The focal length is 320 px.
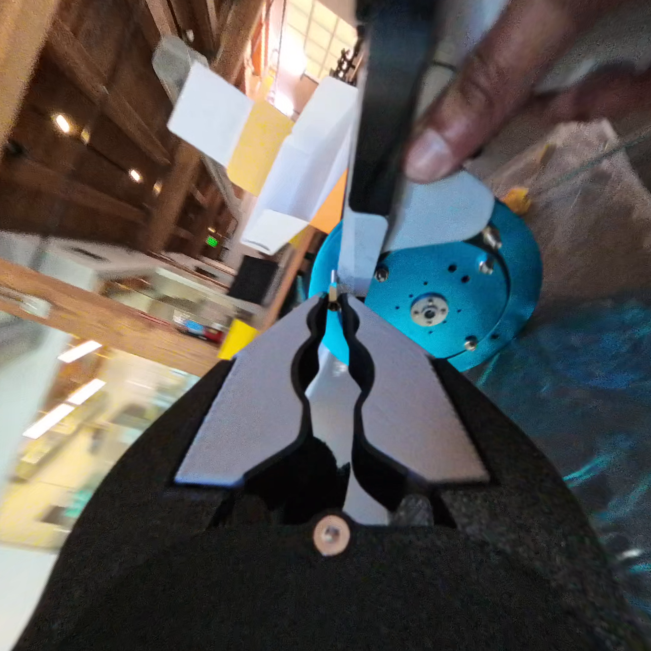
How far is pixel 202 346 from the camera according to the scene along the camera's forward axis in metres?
2.66

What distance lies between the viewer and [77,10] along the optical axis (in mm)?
3339

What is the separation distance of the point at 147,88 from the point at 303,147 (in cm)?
574.5

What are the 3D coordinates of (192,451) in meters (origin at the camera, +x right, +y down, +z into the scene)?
(-0.028, 0.027, 0.070)

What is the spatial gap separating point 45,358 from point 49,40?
3070 millimetres

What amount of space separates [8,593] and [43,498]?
119.2 centimetres

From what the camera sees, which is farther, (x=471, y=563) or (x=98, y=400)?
(x=98, y=400)

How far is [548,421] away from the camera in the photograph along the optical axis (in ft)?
0.47

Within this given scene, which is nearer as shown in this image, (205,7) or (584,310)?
(584,310)

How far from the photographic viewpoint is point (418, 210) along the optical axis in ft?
0.41

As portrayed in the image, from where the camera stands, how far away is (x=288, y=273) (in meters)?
1.35

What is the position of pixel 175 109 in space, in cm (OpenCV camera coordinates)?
(-51.3, -74.7, 114.1)

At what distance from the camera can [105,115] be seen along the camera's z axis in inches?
175.54

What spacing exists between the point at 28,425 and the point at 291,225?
4.88 m

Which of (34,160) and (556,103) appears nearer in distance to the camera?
(556,103)

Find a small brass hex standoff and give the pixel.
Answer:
(332,301)

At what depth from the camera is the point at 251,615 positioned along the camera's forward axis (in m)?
0.04

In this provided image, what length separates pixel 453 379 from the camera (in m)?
0.09
